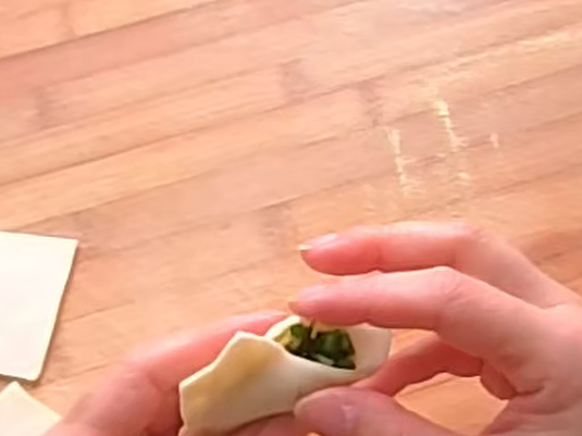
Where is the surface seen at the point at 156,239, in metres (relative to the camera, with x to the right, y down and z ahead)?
(-0.051, 0.008, 0.341)

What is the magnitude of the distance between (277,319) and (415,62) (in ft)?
0.534

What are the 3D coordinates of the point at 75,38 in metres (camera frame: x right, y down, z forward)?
(-0.093, -0.079, 0.395)

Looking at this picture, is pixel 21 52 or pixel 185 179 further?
pixel 21 52

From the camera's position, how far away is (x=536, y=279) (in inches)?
9.09

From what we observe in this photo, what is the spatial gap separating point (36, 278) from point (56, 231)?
0.067ft

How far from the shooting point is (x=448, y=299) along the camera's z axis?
213mm

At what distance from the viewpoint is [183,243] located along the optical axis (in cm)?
33.8

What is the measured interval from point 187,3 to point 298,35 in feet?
0.180

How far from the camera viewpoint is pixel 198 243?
0.338m

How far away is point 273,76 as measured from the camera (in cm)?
36.6

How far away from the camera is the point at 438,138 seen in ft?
1.113

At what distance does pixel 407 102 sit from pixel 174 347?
0.161 metres

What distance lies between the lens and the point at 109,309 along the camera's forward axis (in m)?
0.332

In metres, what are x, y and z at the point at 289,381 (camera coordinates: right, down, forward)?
(0.000, 0.043, 0.228)

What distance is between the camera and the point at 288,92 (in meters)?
0.361

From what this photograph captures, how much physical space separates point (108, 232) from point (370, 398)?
0.158m

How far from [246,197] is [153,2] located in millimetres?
113

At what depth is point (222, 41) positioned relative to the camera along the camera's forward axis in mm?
379
